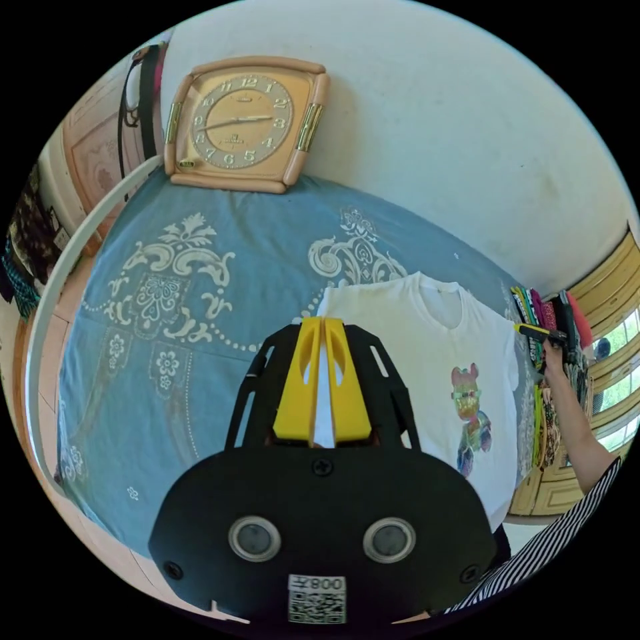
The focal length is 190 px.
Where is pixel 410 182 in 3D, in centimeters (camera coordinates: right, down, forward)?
(29.6, -48.2, 48.3)

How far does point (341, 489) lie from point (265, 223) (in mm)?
447

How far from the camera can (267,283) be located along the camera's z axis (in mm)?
321

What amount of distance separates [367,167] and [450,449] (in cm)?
79.5

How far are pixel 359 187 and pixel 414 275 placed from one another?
372 millimetres

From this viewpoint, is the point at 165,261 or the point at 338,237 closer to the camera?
the point at 165,261

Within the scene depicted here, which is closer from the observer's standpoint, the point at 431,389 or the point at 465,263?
the point at 431,389

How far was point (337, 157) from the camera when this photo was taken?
43.6 cm

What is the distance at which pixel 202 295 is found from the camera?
28.0 centimetres

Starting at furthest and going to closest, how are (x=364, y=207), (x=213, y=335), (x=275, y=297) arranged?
(x=364, y=207), (x=275, y=297), (x=213, y=335)

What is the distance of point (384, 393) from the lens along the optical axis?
7.4cm

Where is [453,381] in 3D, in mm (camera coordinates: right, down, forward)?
(297, 127, 353)

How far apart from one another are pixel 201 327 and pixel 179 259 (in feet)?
0.527

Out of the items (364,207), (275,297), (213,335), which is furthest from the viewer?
(364,207)

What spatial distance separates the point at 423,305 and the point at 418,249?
20.5cm

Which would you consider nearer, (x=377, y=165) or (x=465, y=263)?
(x=377, y=165)

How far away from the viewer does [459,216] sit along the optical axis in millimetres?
553

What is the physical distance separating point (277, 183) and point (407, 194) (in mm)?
446

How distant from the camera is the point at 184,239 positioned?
0.995 feet

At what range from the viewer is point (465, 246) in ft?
2.032

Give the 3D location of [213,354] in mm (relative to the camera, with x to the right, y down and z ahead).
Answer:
(-166, 44, 253)

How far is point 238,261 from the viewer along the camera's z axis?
1.052ft

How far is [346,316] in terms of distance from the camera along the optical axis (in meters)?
0.333
